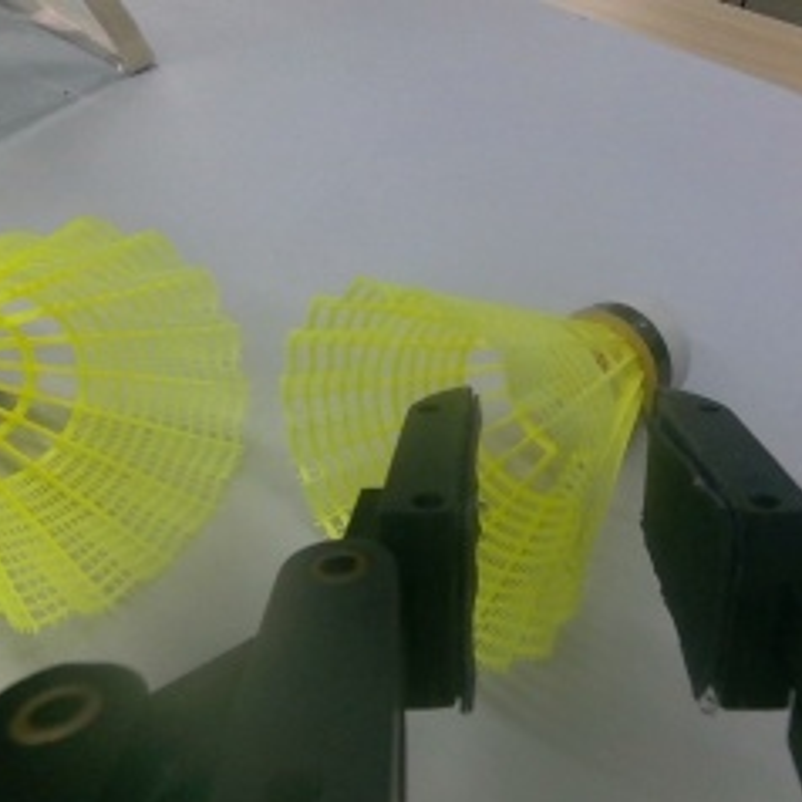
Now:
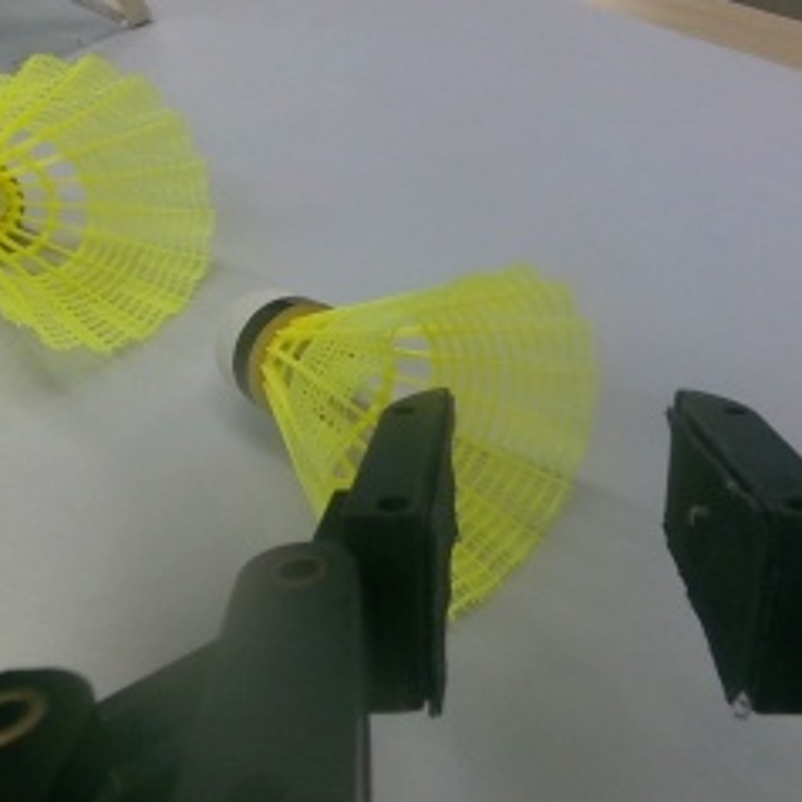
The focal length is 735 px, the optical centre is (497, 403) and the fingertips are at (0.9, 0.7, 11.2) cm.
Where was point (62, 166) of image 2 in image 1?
[44, 323]
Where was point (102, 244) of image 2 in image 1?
[97, 421]
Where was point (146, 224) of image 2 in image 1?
[157, 396]
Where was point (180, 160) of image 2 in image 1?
[202, 321]
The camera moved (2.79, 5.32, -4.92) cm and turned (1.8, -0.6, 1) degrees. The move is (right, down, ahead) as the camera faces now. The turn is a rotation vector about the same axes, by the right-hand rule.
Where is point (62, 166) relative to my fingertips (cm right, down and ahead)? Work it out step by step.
Match in image 1: (44, 323)
Lens distortion: small
With the camera's turn undone = (44, 323) rotated by (-1.8, 0.6, -1) degrees = (55, 354)
Shift in y = 354 - 166 = 188 px
Pixels from centre = 354 - 403 = -49 px
Depth = (focal length * move down - pixels from centre * move ahead) / shift = (735 * 5.32 - (-49) * (-4.92)) / 188 = (3910.2 - 241.08) / 188 = 3669.12 / 188 = 19.5 cm
Right of the camera ~ -11.7 cm
Down from the camera ~ -6.3 cm
From the fingertips = (right, down, depth) - fingertips = (-11.7, -6.3, 19.5) - (0.9, 0.7, 11.2) = (-12.6, -7.0, 8.3) cm
Would closing now pinch that exact spot? no
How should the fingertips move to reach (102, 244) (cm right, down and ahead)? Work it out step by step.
Match in image 1: (97, 421)
Lens distortion: small
With the camera's turn undone = (97, 421) rotated by (-1.8, 0.6, -1) degrees = (107, 451)
Shift in y = 451 - 244 = 207 px
Pixels from centre = 451 - 403 = 48 px
Depth = (focal length * move down - pixels from centre * move ahead) / shift = (735 * 5.32 - 48 * (-4.92)) / 207 = (3910.2 - (-236.16)) / 207 = 4146.36 / 207 = 20.0 cm
Right of the camera = (x - centre x) * depth / focal length = (102 - 497) * 20.0 / 735 = -10.7 cm
Down from the camera = (y - centre y) * depth / focal length = (244 - 403) * 20.0 / 735 = -4.3 cm
From the fingertips = (right, down, depth) - fingertips = (-10.7, -4.3, 20.0) - (0.9, 0.7, 11.2) = (-11.6, -5.0, 8.8) cm
Would closing now pinch that exact spot? no
